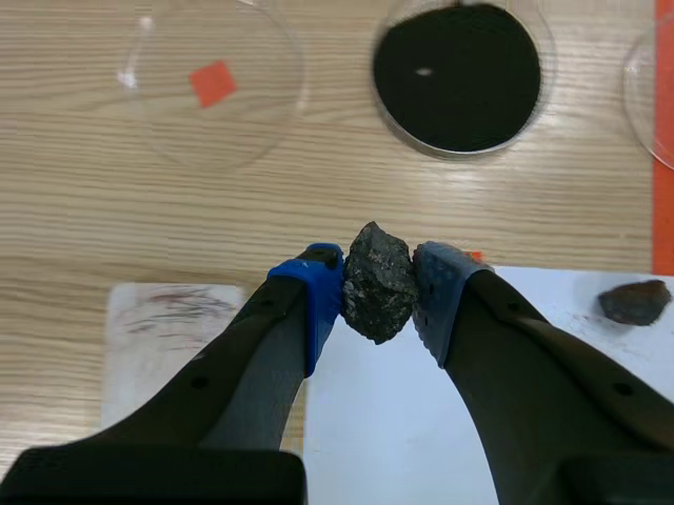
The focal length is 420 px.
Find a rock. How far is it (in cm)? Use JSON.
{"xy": [376, 276], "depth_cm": 12.1}
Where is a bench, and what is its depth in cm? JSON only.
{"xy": [317, 201], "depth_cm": 21.0}
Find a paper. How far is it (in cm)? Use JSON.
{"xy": [379, 422], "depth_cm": 20.0}
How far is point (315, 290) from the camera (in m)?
0.113
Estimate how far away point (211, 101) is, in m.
0.215
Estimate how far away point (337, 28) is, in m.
0.217
